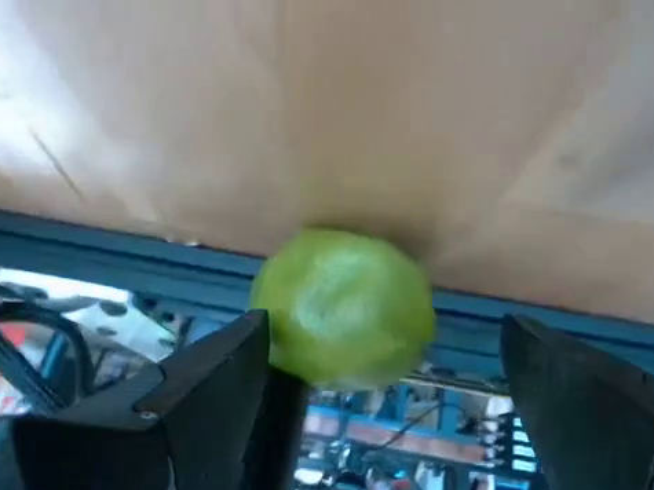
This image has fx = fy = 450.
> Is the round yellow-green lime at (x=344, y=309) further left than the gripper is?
yes
